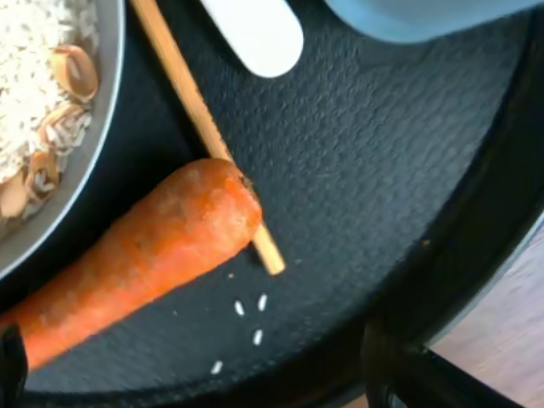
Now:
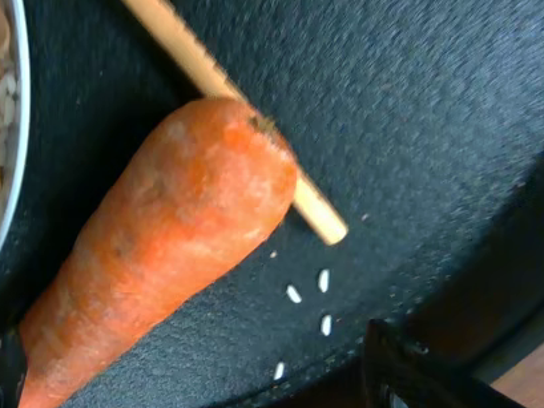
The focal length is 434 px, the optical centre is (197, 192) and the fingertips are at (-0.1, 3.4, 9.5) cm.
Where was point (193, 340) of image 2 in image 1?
[157, 330]
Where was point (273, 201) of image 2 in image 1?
[244, 230]
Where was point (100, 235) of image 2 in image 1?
[127, 231]
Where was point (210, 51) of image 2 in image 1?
[219, 128]
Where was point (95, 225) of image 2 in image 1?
[124, 224]
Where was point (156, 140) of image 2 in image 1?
[179, 177]
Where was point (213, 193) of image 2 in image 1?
[211, 217]
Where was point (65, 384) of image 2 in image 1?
[70, 336]
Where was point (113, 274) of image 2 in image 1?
[132, 259]
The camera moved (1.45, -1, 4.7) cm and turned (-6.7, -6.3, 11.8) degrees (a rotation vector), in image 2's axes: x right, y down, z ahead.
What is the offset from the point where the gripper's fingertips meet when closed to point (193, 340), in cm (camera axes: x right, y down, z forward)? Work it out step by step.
Same point in image 1: (157, 330)
Lens distortion: small
With the camera's turn undone = (157, 330) rotated by (6.7, 6.3, -11.8) degrees = (228, 276)
Parallax in y = 276 - 340 = -64 px
Pixels from centre = 276 - 192 = 84 px
Depth = (focal length * move down - pixels from centre * move ahead) / parallax = (434 * (-1) - 84 * 4.7) / (-64) = (-434 - 394.8) / (-64) = -828.8 / (-64) = 12.9 cm
Right of the camera = (x - centre x) * depth / focal length = (193 - 197) * 12.9 / 434 = -0.1 cm
Down from the camera = (y - centre y) * depth / focal length = (340 - 192) * 12.9 / 434 = 4.4 cm
From the fingertips = (right, down, depth) - fingertips = (-0.1, 4.4, 12.9) - (-0.1, 3.4, 9.5) = (0.0, 1.0, 3.4) cm
Between the fingers? no
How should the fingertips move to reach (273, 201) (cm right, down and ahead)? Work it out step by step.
Same point in image 1: (244, 230)
Lens distortion: small
With the camera's turn undone = (244, 230) rotated by (6.7, 6.3, -11.8) degrees = (294, 164)
Parallax in y = 164 - 201 = -37 px
Pixels from centre = 164 - 192 = -28 px
Depth = (focal length * move down - pixels from centre * move ahead) / parallax = (434 * (-1) - (-28) * 4.7) / (-37) = (-434 - (-131.6)) / (-37) = -302.4 / (-37) = 8.2 cm
Right of the camera = (x - centre x) * depth / focal length = (273 - 197) * 8.2 / 434 = 1.4 cm
Down from the camera = (y - centre y) * depth / focal length = (201 - 192) * 8.2 / 434 = 0.2 cm
From the fingertips = (right, down, depth) - fingertips = (1.4, 0.2, 8.2) - (-0.1, 3.4, 9.5) = (1.5, -3.2, -1.3) cm
Between the fingers? no
